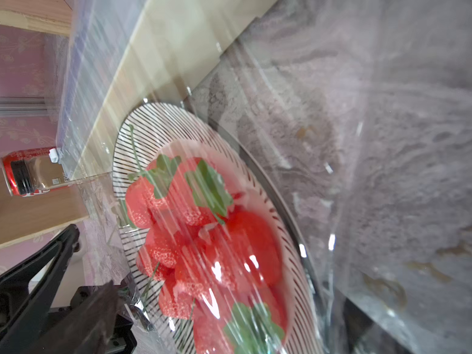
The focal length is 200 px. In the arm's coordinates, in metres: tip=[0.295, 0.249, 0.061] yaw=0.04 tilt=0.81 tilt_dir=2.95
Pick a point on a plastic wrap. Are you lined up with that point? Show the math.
Plastic wrap: pixel (350, 94)
Spot straight below the gripper: (273, 247)
Error right in the image ≈ 0.028 m
Error up in the image ≈ 0.083 m
Image right, in the arm's axes = (cos(yaw), sin(yaw)) = (cos(0.04), sin(0.04)) = (0.999, 0.040)
Image up, in the arm's axes = (-sin(yaw), cos(yaw)) = (-0.040, 0.999)
Move = error right * image right + error up * image up = 0.028 * (0.999, 0.040) + 0.083 * (-0.040, 0.999) = (0.025, 0.084) m
Goal = tip + move = (0.295, 0.249) + (0.025, 0.084) = (0.320, 0.333) m
Length of the move = sqrt(0.025^2 + 0.084^2) = 0.088 m
Lined up (within 0.02 m)? 0.088 >= 0.02, so no
